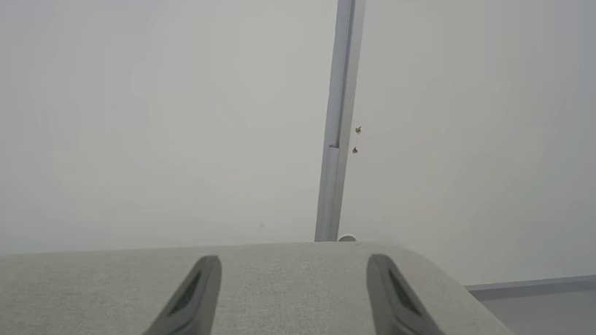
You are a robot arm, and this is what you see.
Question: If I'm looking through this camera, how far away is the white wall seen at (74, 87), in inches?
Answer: 19.7 in

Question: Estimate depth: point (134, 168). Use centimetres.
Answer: 55.4 cm

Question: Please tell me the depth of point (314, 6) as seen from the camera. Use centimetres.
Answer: 55.8 cm

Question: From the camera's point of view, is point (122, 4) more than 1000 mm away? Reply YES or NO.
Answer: NO

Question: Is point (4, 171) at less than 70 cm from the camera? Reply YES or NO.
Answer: YES

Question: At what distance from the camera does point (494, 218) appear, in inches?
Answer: 32.1 in

